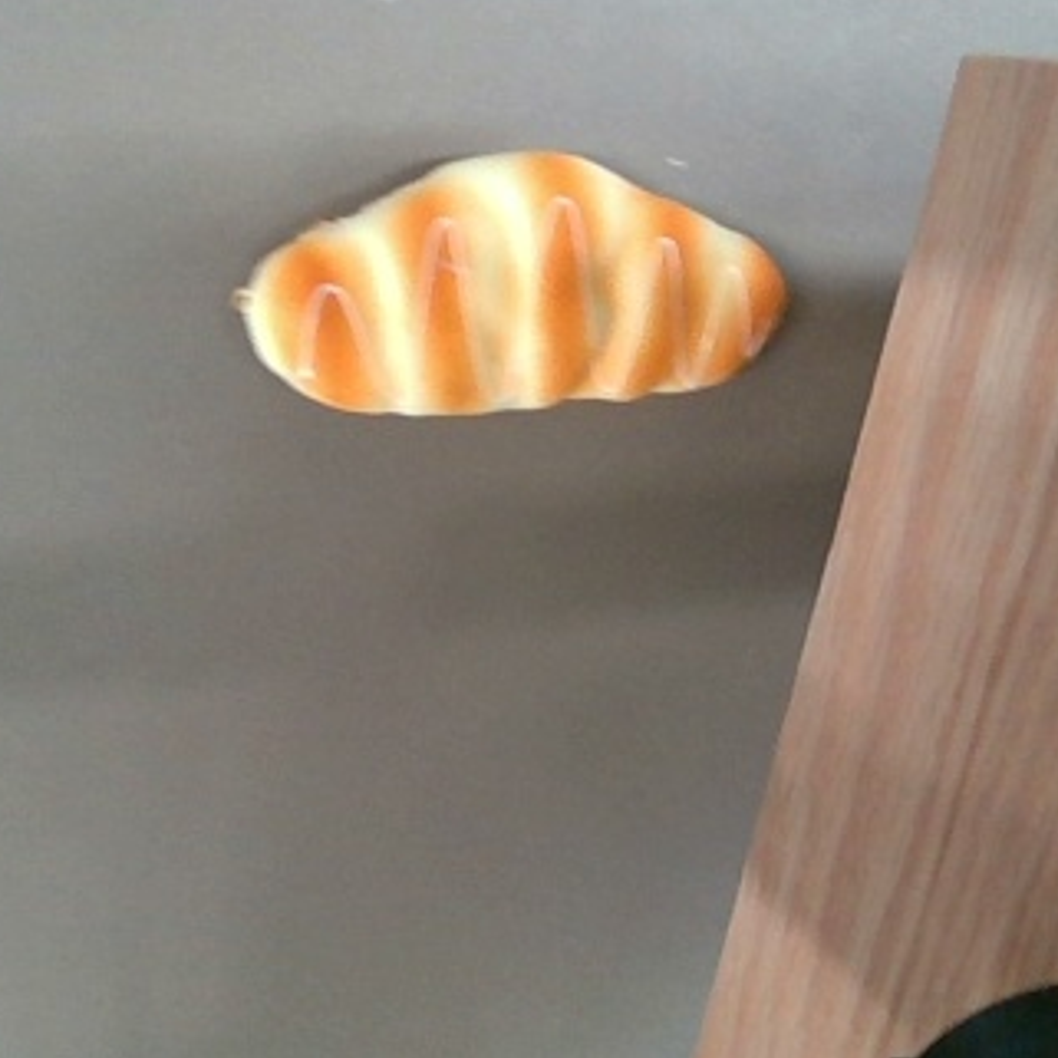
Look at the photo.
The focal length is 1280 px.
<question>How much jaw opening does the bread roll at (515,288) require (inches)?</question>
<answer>I'd estimate 2.3 in.</answer>
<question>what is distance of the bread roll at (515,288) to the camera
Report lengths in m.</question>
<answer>0.299 m or so.</answer>
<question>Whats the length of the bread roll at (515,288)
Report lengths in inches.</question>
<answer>It's 5.4 in long.</answer>
